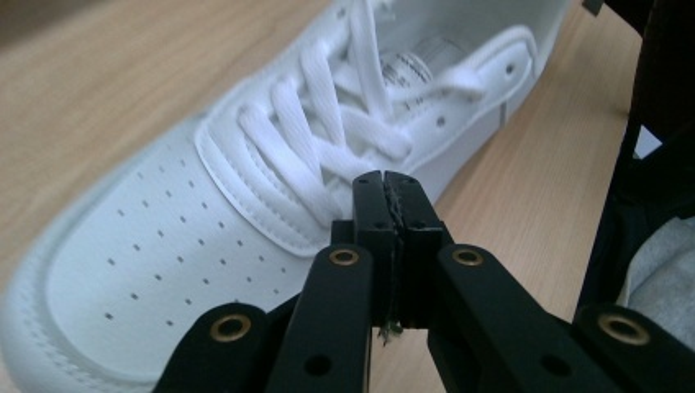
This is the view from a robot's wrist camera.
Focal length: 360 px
Input: Find the distance between the spot at [441, 203] and the camera. Answer in inches. Answer in JSON.
Output: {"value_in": 8.5}
Input: The spot at [164, 49] from the spot at [79, 64], distance, in inches? Answer in JSON.
Output: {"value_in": 1.6}
Input: does the spot at [372, 231] sit closer to the lens than the spot at [161, 67] does
Answer in JSON.
Output: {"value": true}
Input: The spot at [633, 131] or the spot at [164, 49], which one's closer? Answer in JSON.
Output: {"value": "spot at [164, 49]"}
Input: What depth does the camera see the spot at [79, 64] at, in inches? Answer in JSON.
Output: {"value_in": 6.8}
Input: Report the depth value at the spot at [89, 41]. Answer in inches. Answer in JSON.
Output: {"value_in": 7.0}
Input: The spot at [372, 231] is how far from the spot at [89, 41], in inches? Answer in JSON.
Output: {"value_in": 7.5}
Input: Between the spot at [441, 203] and the spot at [633, 131], what's the distance, in inches? Answer in JSON.
Output: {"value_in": 9.1}
